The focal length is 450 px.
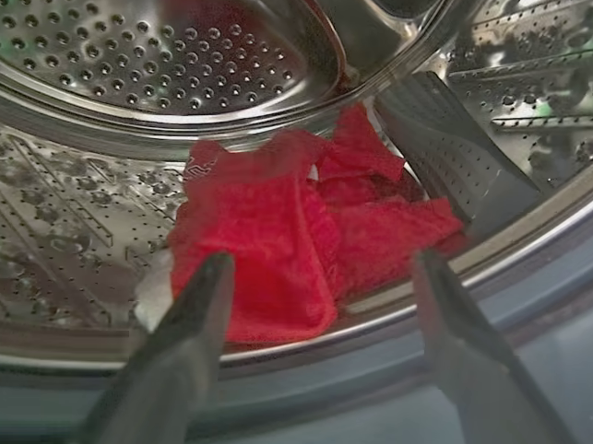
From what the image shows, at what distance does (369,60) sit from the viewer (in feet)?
1.463

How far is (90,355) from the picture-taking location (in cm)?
16.3

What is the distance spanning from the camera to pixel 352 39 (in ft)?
1.416

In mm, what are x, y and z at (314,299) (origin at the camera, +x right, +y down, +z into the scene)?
(7, 33, 193)

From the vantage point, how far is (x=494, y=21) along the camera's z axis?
1.257 feet

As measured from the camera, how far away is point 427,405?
0.165 meters

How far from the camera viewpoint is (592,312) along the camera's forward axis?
0.522 feet

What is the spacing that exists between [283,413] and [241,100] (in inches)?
13.35

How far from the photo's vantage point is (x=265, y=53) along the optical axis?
1.410 ft

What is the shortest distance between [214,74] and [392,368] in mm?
333

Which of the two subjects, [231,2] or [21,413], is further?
[231,2]

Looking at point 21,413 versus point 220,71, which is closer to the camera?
point 21,413

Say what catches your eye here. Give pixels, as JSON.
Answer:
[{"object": "red clothes", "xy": [281, 221]}, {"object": "steel drum", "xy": [132, 39]}]

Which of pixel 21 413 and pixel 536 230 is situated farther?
pixel 536 230

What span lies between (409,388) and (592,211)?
0.106 m

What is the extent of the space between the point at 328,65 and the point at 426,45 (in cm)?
9.6

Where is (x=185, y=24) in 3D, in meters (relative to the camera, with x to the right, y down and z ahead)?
(-0.094, -0.168, 0.398)

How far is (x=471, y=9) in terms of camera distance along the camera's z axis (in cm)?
40.4
